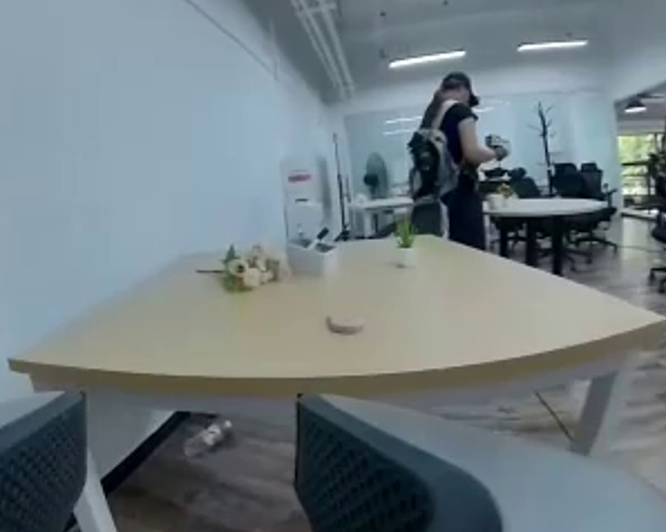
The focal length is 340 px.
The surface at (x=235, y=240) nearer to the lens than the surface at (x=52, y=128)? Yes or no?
no
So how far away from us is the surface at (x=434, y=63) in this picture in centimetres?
about 524.5 centimeters
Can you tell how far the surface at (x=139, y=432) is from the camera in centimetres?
about 108.7 centimeters
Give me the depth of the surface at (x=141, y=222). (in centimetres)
about 108.4 centimeters
